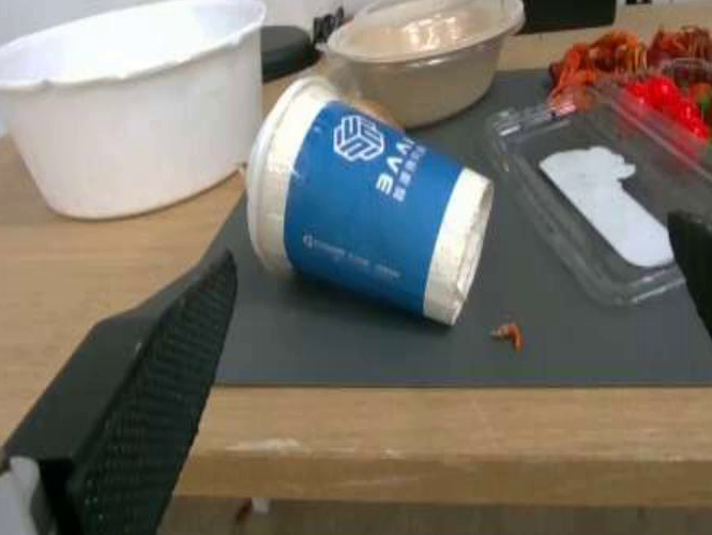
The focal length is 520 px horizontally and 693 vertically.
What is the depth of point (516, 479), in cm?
21.6
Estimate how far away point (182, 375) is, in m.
0.092
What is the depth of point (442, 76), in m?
0.450
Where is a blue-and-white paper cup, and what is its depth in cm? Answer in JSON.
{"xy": [361, 209], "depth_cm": 26.7}
